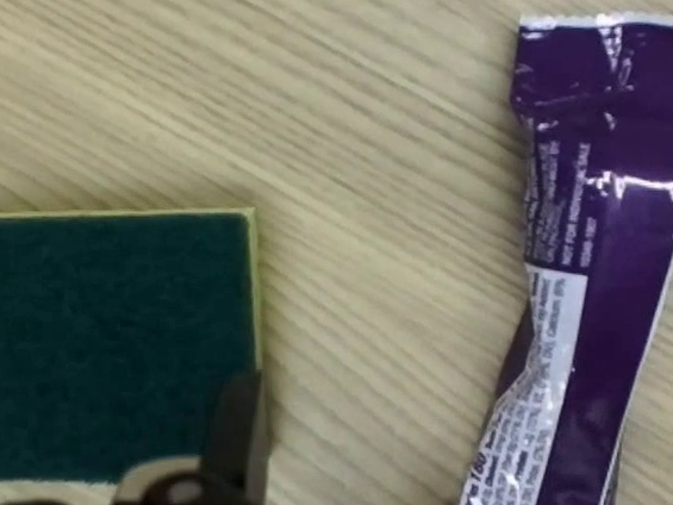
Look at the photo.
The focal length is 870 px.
Distance from the dark green sponge near (44, 347) to point (47, 16)?
[A] 1.3 cm
[B] 4.6 cm
[C] 8.5 cm
[D] 2.5 cm
Answer: [C]
Check: the dark green sponge near (44, 347) nearer than 30 cm to camera?
[A] No
[B] Yes
Answer: [B]
How far is point (329, 391) from where the picture was taken?
[A] 5.4 cm
[B] 11.1 cm
[C] 23.2 cm
Answer: [C]
Which is at a greater distance from the camera, the purple wrapped bar near (627, 239) or point (353, 173)?
[A] point (353, 173)
[B] the purple wrapped bar near (627, 239)
Answer: [A]
For the log: distance between the purple wrapped bar near (627, 239) and point (269, 100)?
[A] 9.4 cm
[B] 5.9 cm
Answer: [A]
depth of point (269, 100)
[A] 22.4 cm
[B] 10.9 cm
[C] 2.6 cm
[D] 5.3 cm
Answer: [A]
